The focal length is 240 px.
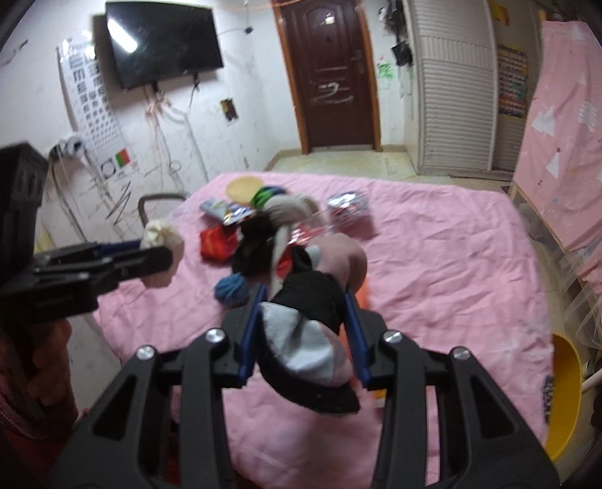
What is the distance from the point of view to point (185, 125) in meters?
1.18

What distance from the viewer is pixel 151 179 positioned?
3.261 ft

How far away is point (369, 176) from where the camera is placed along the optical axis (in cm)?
197.0

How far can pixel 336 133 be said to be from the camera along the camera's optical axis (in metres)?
2.41

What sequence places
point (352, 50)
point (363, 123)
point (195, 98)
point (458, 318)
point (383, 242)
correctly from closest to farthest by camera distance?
point (458, 318)
point (383, 242)
point (195, 98)
point (352, 50)
point (363, 123)

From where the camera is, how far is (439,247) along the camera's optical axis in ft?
0.76

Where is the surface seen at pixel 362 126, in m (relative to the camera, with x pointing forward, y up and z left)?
(2.280, 1.276, -0.672)

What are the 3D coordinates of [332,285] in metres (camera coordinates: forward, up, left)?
(0.108, -0.019, -0.014)

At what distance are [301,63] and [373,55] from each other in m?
0.76

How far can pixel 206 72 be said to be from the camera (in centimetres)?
125.1

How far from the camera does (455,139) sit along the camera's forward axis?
1.54 m

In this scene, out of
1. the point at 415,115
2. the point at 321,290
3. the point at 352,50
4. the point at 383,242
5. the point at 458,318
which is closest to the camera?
the point at 321,290

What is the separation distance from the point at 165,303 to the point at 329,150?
2652mm

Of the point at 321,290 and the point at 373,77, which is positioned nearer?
the point at 321,290

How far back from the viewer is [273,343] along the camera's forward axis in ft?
0.28

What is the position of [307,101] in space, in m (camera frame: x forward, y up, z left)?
(2.219, 1.538, -0.072)

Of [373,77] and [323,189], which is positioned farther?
[373,77]

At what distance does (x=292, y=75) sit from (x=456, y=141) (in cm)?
173.1

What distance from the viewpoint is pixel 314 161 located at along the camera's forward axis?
2.40 metres

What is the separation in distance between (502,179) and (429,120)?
0.97m

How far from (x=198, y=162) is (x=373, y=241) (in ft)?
4.64

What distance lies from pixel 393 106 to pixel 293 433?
8.607 ft

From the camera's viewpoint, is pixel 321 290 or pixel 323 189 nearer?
pixel 321 290
